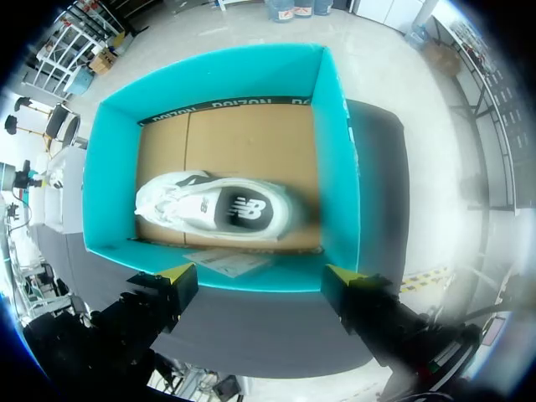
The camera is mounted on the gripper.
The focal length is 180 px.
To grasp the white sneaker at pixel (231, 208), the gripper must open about 8.0 centimeters.
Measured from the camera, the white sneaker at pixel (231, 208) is 25.4 centimeters away.
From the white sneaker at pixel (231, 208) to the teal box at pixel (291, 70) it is 22.6 centimeters.
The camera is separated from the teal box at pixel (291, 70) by 20.3 centimeters.
